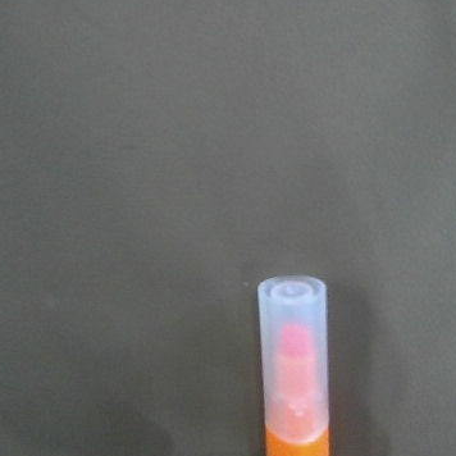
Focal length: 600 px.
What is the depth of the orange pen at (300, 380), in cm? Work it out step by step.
Physical size: about 1.5 cm
Edges: (263, 382), (327, 380)
Apparent size = sqrt((327 - 263)^2 + (382 - 380)^2) = 64 px
Distance from the camera = focal length * physical size / apparent size = 600 * 1.5 / 64 = 14.1 cm
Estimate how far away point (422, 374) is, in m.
0.151
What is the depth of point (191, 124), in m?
0.138
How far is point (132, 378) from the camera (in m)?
0.154
